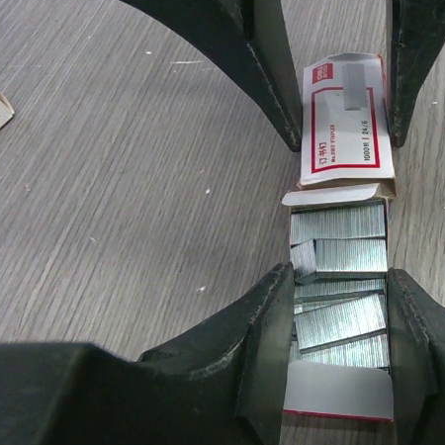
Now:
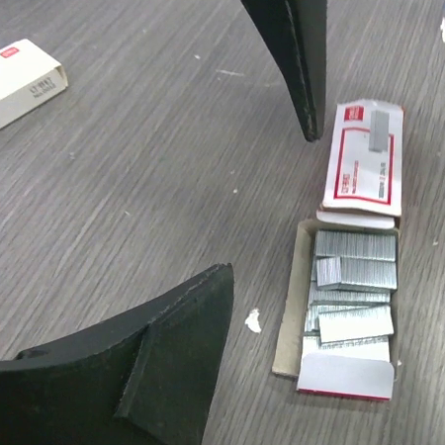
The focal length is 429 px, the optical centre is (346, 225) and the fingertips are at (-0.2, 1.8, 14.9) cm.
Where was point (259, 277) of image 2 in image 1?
[246, 283]
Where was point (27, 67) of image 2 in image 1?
out of view
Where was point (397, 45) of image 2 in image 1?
out of view
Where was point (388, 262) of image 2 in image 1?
[375, 238]
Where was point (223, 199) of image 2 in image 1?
[196, 203]
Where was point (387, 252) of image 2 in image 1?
[374, 226]
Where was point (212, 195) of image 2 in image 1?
[182, 201]
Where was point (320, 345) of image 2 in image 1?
[299, 353]
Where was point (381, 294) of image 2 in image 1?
[374, 279]
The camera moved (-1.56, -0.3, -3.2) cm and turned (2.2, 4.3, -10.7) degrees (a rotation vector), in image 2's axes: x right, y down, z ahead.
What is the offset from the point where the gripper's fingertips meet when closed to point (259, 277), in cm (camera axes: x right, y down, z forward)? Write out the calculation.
Match in image 1: (246, 283)
Lens distortion: small
Without the rotation = (246, 283) rotated by (-2.2, -4.3, 10.7) degrees = (200, 278)
Disparity in x = 200 - 259 = -59 px
Pixels from centre = 200 - 346 = -146 px
Depth = (focal length · move right - pixels from centre · move ahead) / disparity = (429 · (-1.56) - (-146) · (-3.2)) / (-59) = (-669.24 - 467.2) / (-59) = -1136.44 / (-59) = 19.3 cm
Right of the camera = (x - centre x) · depth / focal length = (259 - 346) · 19.3 / 429 = -3.9 cm
Down from the camera = (y - centre y) · depth / focal length = (277 - 225) · 19.3 / 429 = 2.3 cm
From the fingertips = (right, down, depth) - fingertips = (-3.9, 2.3, 19.3) - (-0.2, 1.8, 14.9) = (-3.7, 0.5, 4.4) cm
Between the fingers? no
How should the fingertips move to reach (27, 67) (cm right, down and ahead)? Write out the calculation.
Match in image 1: out of view, so can't triangulate
Estimated depth ≈ 22.1 cm
Right of the camera ≈ -16.7 cm
Down from the camera ≈ -8.2 cm
From the fingertips = (right, down, depth) - fingertips = (-16.7, -8.2, 22.1) - (-0.2, 1.8, 14.9) = (-16.5, -10.0, 7.2) cm
Between the fingers? no
